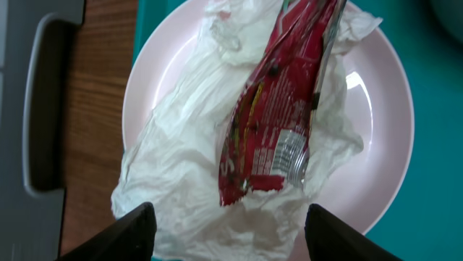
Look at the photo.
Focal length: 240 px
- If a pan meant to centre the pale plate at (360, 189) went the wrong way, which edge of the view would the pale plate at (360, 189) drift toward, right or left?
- right
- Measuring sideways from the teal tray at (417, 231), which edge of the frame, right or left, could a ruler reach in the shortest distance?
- right
